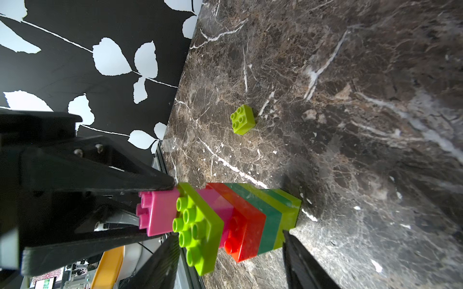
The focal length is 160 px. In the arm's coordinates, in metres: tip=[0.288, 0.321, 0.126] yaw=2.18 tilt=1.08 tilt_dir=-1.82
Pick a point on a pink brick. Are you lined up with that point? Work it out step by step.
Pink brick: pixel (156, 210)
Going straight down, the gripper lands at: (318, 223)
Offset right in the image ≈ -0.051 m
Offset up in the image ≈ 0.014 m
Image right, in the arm's axes = (cos(yaw), sin(yaw)) = (cos(2.18), sin(2.18)) = (-0.572, 0.820)
Image up, in the arm's axes = (-sin(yaw), cos(yaw)) = (-0.820, -0.572)
Move = offset right × image right + offset up × image up = -0.051 × (-0.572, 0.820) + 0.014 × (-0.820, -0.572) = (0.018, -0.050) m
Goal = tip + move = (0.288, 0.321) + (0.018, -0.050) = (0.306, 0.271) m
Length of the move = √(0.018² + (-0.050)²) = 0.053 m
Lined up (within 0.02 m)? 0.053 ≥ 0.02, so no
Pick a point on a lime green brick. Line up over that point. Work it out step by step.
Lime green brick: pixel (241, 117)
Going straight down, the gripper lands at: (318, 223)
Offset right in the image ≈ -0.080 m
Offset up in the image ≈ 0.130 m
Image right, in the arm's axes = (cos(yaw), sin(yaw)) = (cos(2.18), sin(2.18)) = (-0.572, 0.820)
Image up, in the arm's axes = (-sin(yaw), cos(yaw)) = (-0.820, -0.572)
Move = offset right × image right + offset up × image up = -0.080 × (-0.572, 0.820) + 0.130 × (-0.820, -0.572) = (-0.061, -0.140) m
Goal = tip + move = (0.288, 0.321) + (-0.061, -0.140) = (0.227, 0.181) m
Length of the move = √((-0.061)² + (-0.140)²) = 0.153 m
Already lined up (within 0.02 m)? 0.153 ≥ 0.02, so no
